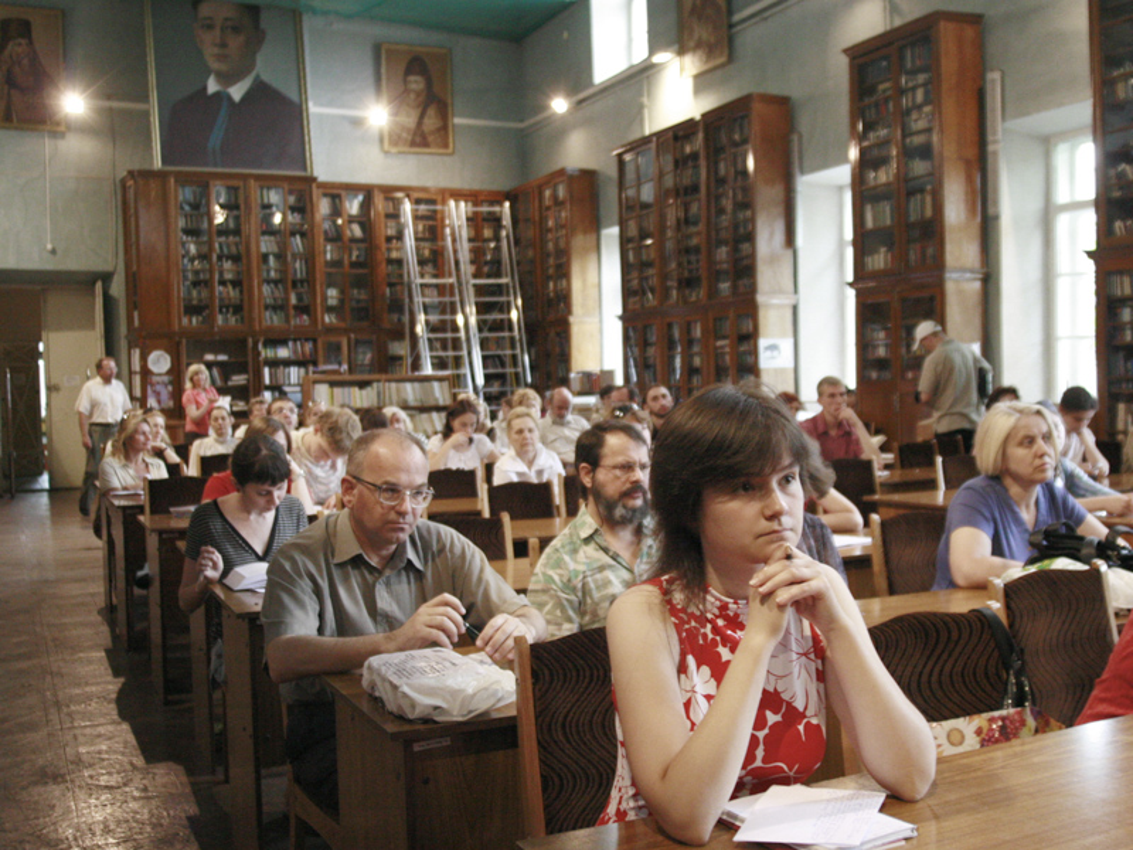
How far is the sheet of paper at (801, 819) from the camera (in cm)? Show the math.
Edge pixels: (734, 839), (885, 795)
Actual size ≈ 20.0 cm
Size in the image = √((885 − 734)² + (839 − 795)²) = 157 px
Focal length ≈ 1100 px
Depth = focal length × actual size / size in the image = 1100 × 20.0 / 157 = 140.1 cm
